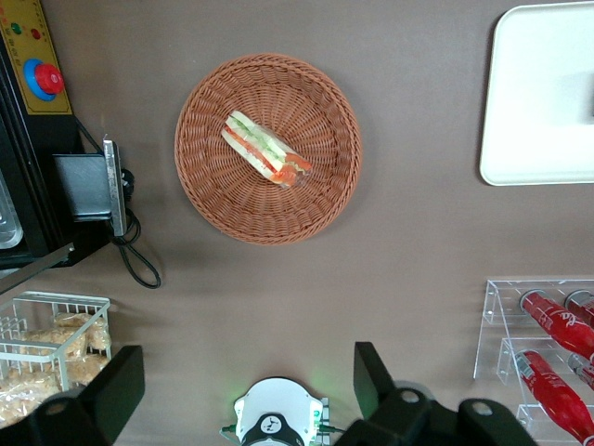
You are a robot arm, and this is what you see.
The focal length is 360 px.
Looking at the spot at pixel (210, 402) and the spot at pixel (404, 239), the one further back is the spot at pixel (210, 402).
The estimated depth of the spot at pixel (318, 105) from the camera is 57 centimetres.
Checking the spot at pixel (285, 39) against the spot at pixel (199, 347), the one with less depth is the spot at pixel (285, 39).
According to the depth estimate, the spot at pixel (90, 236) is 62 centimetres from the camera.
